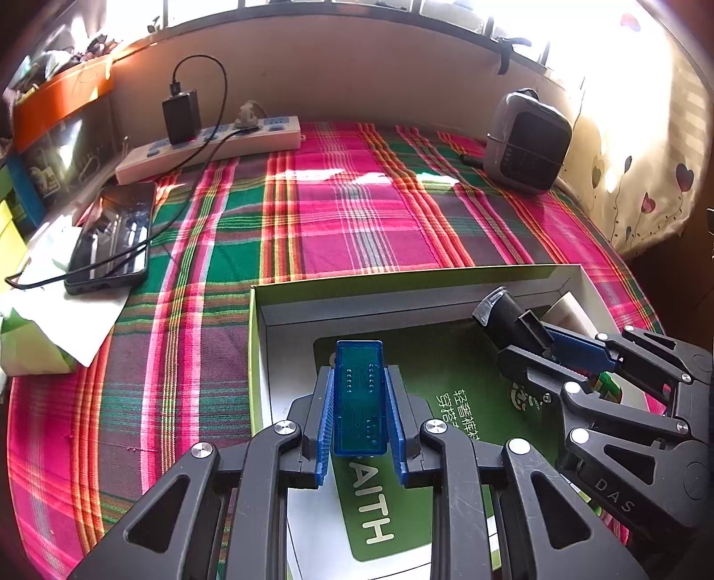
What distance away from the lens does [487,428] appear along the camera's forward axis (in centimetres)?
12.6

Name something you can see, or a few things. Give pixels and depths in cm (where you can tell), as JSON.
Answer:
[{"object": "power strip", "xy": [210, 147], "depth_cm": 25.4}, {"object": "grey heater", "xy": [527, 138], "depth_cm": 24.7}, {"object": "phone", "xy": [112, 237]}, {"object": "open green-rimmed box", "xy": [402, 279], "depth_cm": 14.2}, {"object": "plaid cloth", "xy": [357, 214], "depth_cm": 21.9}, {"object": "translucent blue USB module", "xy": [359, 397], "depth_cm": 11.3}]

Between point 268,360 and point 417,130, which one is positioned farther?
point 417,130

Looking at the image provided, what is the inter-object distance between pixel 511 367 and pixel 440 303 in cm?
5.8

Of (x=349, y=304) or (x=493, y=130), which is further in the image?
(x=493, y=130)

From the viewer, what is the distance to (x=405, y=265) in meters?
0.19

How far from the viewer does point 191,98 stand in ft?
0.71

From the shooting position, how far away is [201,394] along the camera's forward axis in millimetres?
123

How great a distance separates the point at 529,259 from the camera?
0.721ft

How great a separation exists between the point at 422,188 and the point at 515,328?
19.1cm

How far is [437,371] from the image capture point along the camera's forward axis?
0.14 meters

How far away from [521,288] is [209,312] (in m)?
0.21

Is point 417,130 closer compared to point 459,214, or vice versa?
point 459,214

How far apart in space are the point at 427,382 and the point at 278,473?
9.9 centimetres

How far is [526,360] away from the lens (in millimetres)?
115

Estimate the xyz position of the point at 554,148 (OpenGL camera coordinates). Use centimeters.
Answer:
(25.9, 20.2, -24.5)

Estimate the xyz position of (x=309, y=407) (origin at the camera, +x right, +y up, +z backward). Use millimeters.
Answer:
(-17, -37, -92)

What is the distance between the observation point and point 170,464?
9.8cm
